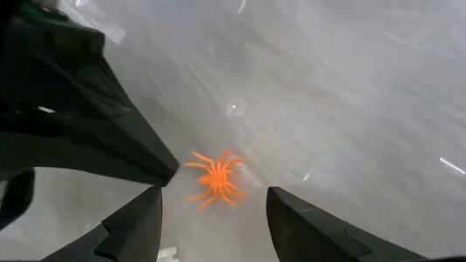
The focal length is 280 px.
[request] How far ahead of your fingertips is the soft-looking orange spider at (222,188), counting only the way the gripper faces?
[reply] around 0.033 m
